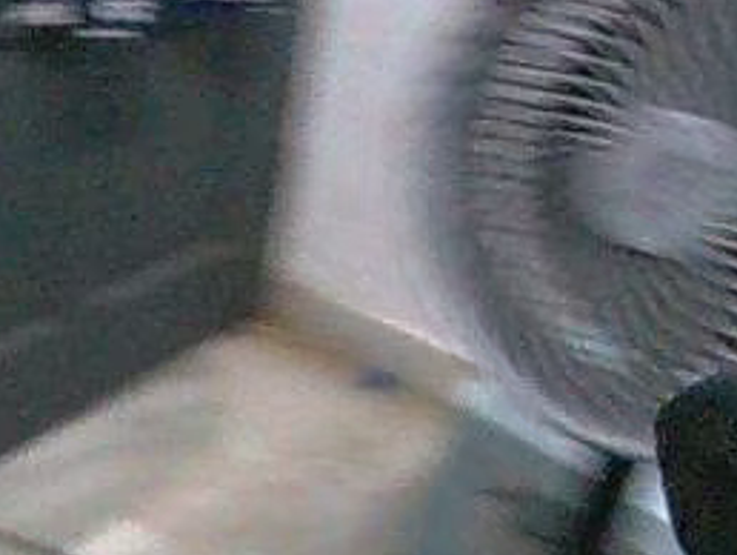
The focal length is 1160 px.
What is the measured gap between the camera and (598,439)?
1.889ft

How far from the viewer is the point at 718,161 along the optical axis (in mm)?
530

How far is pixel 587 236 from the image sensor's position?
1.879ft

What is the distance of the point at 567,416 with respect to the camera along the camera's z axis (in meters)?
0.579

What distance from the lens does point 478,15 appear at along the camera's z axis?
22.61 inches

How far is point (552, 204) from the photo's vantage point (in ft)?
1.904

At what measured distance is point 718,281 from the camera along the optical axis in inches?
21.36

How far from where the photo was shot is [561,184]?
1.896 ft

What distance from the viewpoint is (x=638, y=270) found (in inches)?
22.02
